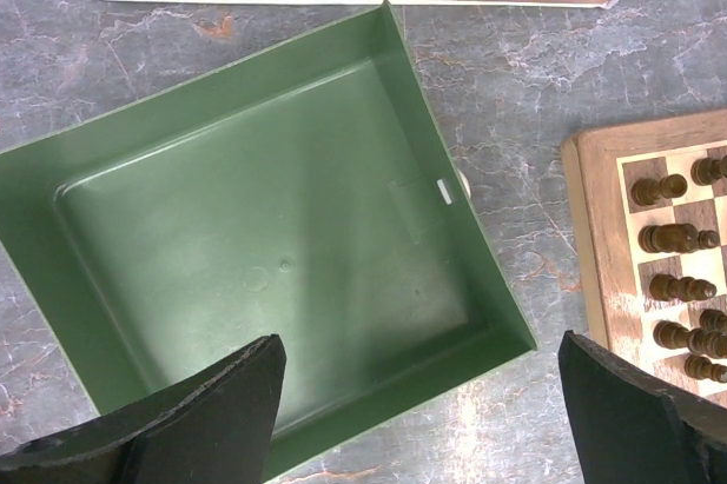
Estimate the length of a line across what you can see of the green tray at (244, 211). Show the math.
True size ≈ 18.8 cm
Opposite edges: (176, 87), (331, 445)
Apparent size = √((331 − 176)² + (445 − 87)²) = 390 px
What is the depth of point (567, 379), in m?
0.142
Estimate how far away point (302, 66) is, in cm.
26.6
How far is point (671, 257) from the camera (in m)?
0.312
